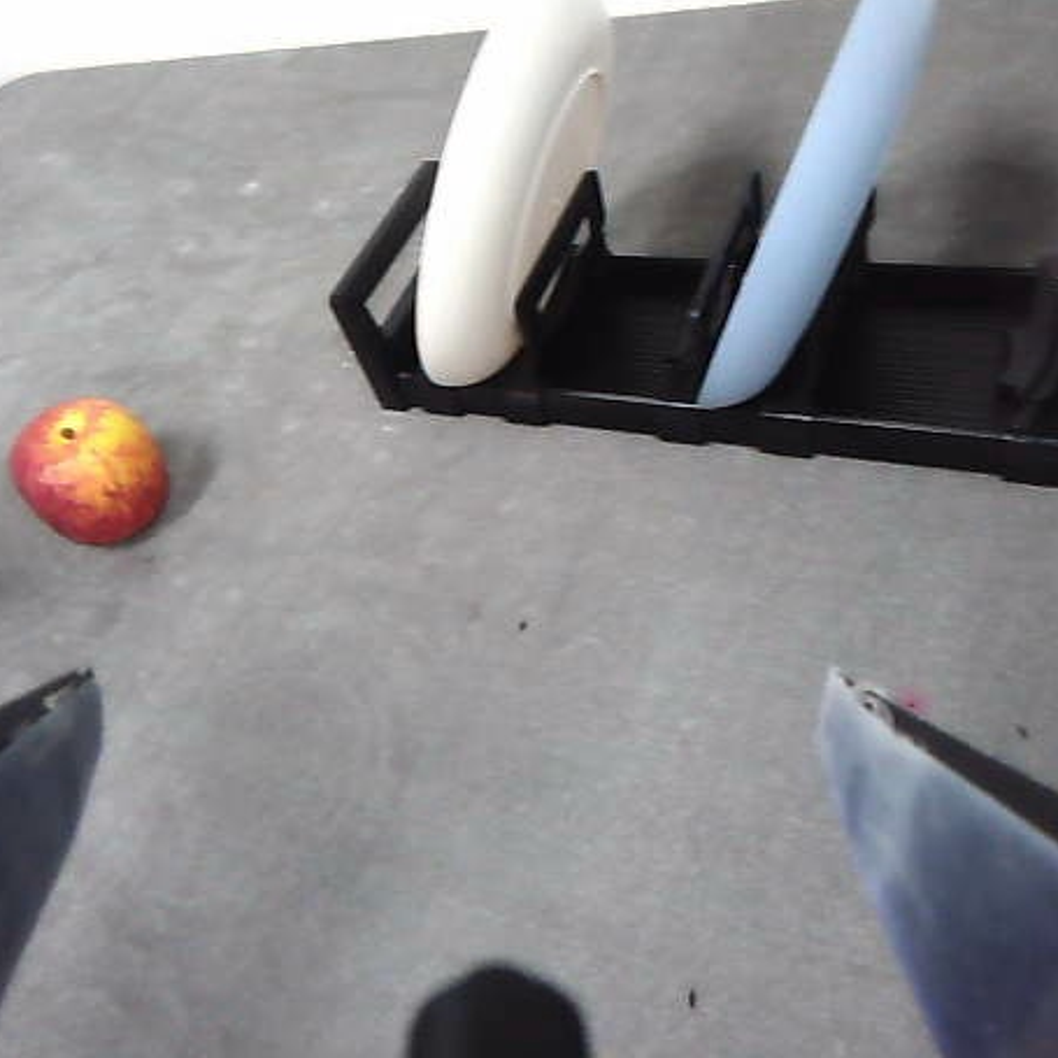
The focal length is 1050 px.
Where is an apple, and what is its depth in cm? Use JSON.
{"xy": [87, 466], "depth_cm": 52.3}
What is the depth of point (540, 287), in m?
0.50
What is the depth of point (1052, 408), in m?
0.43
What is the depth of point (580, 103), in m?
0.46
